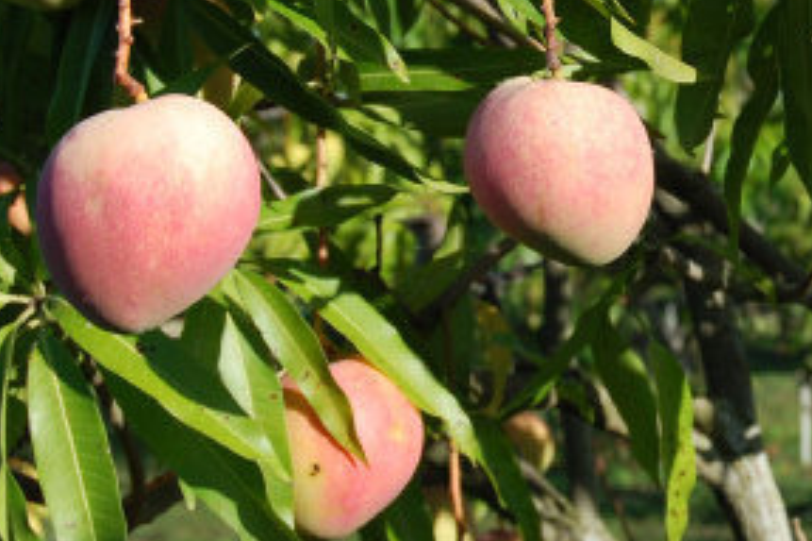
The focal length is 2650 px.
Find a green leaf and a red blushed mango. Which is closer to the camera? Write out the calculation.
Green leaf: at (83, 499), depth ≈ 127.9 cm
Red blushed mango: at (145, 208), depth ≈ 102.6 cm
Depths: 102.6 < 127.9
Closer to the camera: red blushed mango
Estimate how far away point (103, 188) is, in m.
1.030
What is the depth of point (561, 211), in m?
1.069
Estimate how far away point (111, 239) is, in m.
1.028
